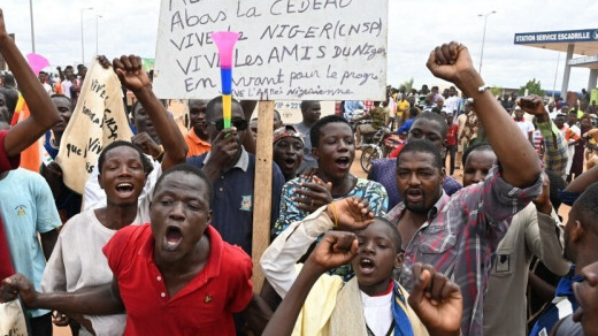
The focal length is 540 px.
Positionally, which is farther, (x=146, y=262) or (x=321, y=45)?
(x=321, y=45)

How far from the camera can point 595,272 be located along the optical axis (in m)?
1.28

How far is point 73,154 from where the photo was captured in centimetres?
360

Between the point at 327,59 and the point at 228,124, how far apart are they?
0.59 meters

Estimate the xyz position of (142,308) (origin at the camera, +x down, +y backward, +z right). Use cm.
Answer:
(55, -206, -61)

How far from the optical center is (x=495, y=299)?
2.75 m

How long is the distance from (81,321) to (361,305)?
4.14ft

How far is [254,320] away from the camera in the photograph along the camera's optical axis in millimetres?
2230

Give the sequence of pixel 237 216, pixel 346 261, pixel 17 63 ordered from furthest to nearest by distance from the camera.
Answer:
pixel 237 216, pixel 17 63, pixel 346 261

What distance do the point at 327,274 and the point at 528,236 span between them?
1053 millimetres

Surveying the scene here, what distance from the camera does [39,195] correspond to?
2.98m

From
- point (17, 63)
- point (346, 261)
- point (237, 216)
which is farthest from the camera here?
point (237, 216)

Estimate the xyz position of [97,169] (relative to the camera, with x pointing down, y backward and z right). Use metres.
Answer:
(0.01, -3.17, -1.21)

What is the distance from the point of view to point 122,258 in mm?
2149

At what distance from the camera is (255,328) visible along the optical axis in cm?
223

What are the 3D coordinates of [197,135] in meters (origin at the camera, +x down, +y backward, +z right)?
(-0.30, -4.81, -0.92)

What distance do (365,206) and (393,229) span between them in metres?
0.38

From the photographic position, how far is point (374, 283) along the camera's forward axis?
2.29 meters

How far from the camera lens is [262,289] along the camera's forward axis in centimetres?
246

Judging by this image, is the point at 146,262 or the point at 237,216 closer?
the point at 146,262

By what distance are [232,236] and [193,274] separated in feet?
2.79

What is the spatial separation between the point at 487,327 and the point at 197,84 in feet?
6.36

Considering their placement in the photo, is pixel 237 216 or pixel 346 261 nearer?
pixel 346 261
